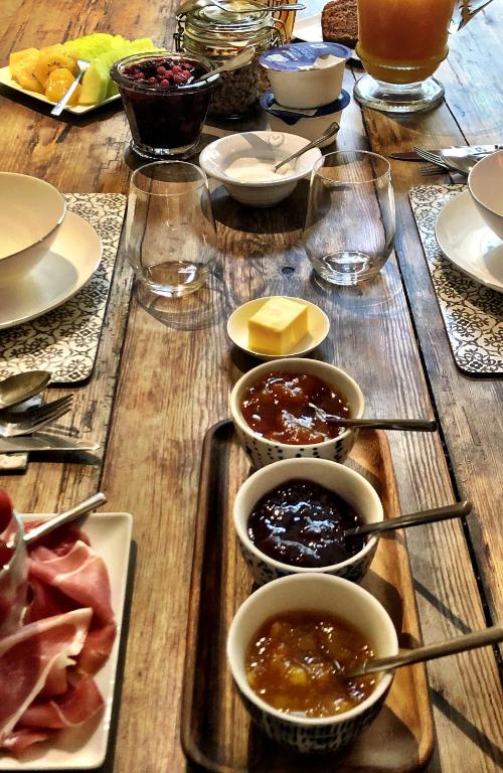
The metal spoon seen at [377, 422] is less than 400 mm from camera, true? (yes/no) no
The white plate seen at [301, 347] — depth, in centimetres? Depth: 88.7 cm.
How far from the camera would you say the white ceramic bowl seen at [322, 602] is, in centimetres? Estimated at 66.7 cm.
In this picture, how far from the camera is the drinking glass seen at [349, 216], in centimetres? Looks like 97.7 cm.
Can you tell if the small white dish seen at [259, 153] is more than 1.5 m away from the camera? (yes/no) no
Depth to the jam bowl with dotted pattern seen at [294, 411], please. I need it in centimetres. Roughly 78.4 cm from the viewpoint.
